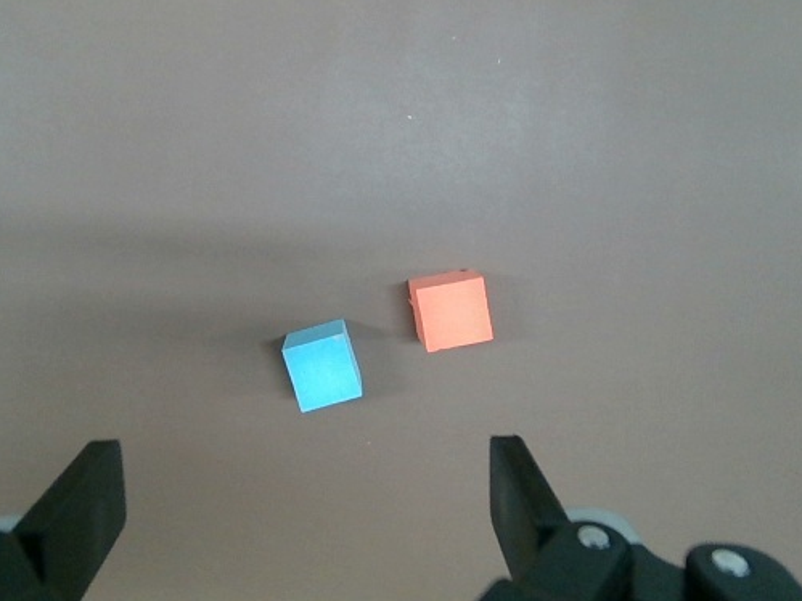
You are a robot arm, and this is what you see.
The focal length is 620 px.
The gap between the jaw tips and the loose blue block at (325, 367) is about 40.6 centimetres.
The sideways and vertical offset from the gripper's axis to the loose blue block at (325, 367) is 0.7 centimetres to the left and 12.0 centimetres down.
